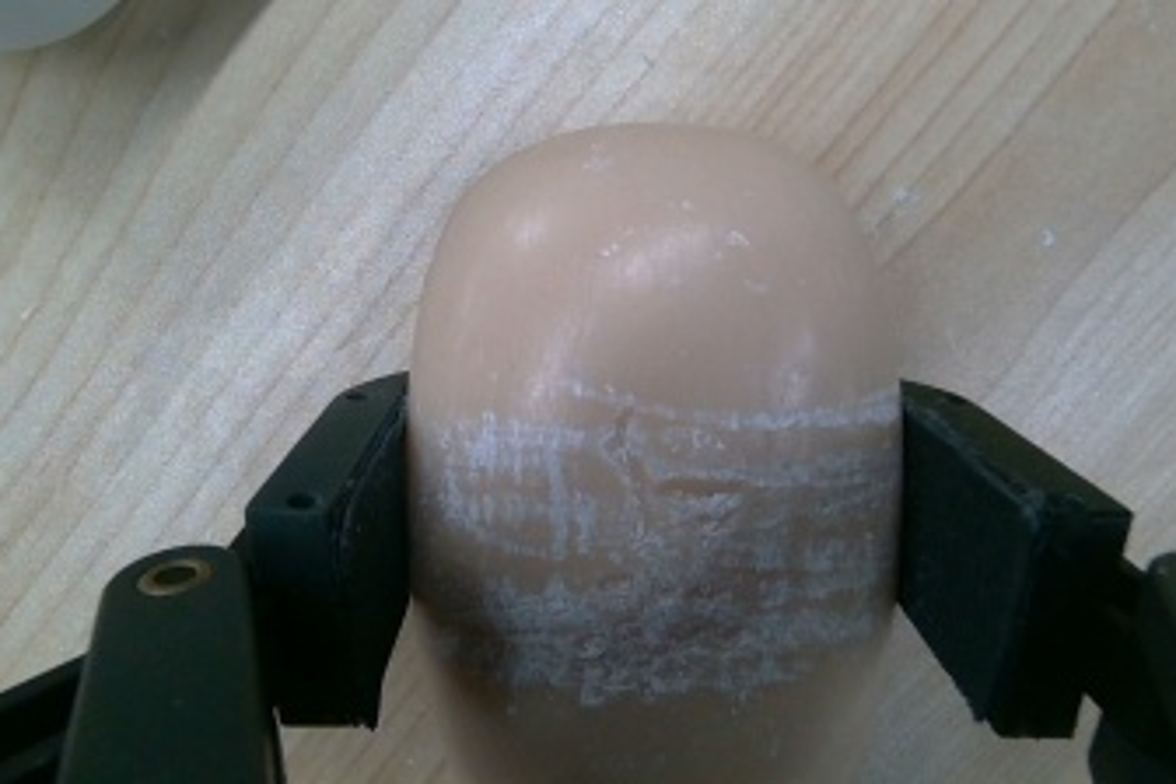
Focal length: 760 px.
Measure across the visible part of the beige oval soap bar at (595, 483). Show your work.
Actual span ≈ 4.7 cm
Edge pixels: (414, 483), (897, 483)
Span in pixels = 897 - 414 = 483 px
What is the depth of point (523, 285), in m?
0.068
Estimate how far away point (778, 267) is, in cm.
6.8
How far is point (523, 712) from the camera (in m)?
0.072
